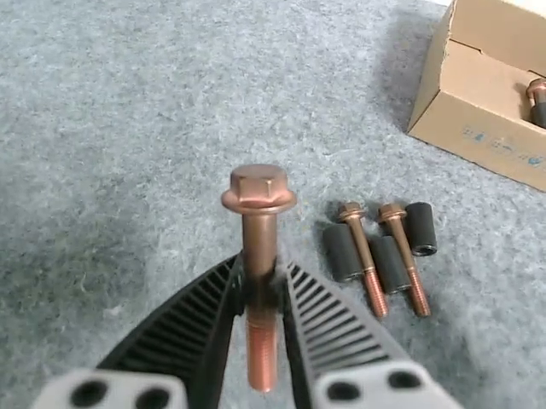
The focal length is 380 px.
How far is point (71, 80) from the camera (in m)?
0.282
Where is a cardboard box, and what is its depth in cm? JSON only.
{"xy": [486, 55], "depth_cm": 37.6}
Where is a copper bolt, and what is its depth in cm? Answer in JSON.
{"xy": [351, 213], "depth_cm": 24.9}
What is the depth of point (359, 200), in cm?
27.0
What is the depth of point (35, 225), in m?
0.225
